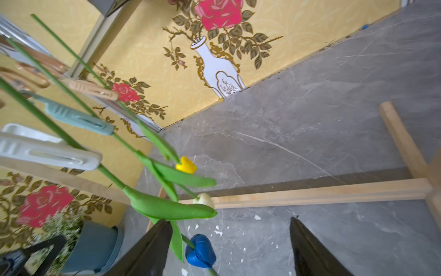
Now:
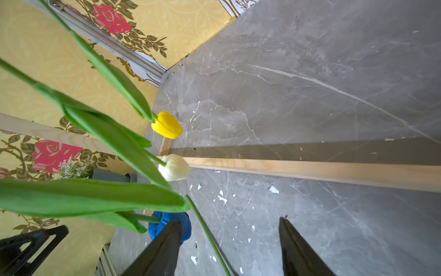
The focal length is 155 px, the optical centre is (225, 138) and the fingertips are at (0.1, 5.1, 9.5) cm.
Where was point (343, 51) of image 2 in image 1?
[289, 129]
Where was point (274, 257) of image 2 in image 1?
[261, 268]
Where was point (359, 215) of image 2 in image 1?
[307, 223]
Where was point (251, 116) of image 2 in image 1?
[238, 167]
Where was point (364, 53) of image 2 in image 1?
[299, 131]
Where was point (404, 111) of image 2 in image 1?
[319, 162]
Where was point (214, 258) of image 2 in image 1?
out of view
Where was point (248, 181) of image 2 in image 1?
[239, 214]
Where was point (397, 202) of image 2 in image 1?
[323, 212]
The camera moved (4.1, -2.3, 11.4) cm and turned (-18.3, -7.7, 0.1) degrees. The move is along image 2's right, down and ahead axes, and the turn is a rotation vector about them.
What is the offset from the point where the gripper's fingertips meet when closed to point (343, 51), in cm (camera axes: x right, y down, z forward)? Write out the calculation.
Match in image 1: (289, 129)
Lens distortion: small, but non-square pixels can throw off triangulation
Estimated depth ≈ 21.2 cm
Right of the camera ≈ 16.1 cm
Down from the camera ≈ -11.1 cm
From the fingertips = (right, down, depth) - fingertips = (16.1, -11.1, 21.2) - (0.1, 5.1, 9.5) = (16.0, -16.2, 11.7) cm
Between the fingers? no
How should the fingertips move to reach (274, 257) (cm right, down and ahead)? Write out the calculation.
Match in image 1: (261, 268)
Lens distortion: small
With the camera's turn undone = (261, 268) rotated by (18.3, 7.7, -0.1) degrees = (275, 202)
Parallax in y = 202 - 257 = -55 px
Pixels from centre = 202 - 138 = 64 px
Depth = (focal length * move down - pixels from centre * move ahead) / parallax = (155 * (-2.3) - 64 * 11.4) / (-55) = (-356.5 - 729.6) / (-55) = -1086.1 / (-55) = 19.7 cm
Right of the camera ≈ 6.2 cm
Down from the camera ≈ 14.1 cm
From the fingertips = (right, down, depth) - fingertips = (6.2, 14.1, 19.7) - (0.1, 5.1, 9.5) = (6.1, 9.0, 10.2) cm
Between the fingers? no
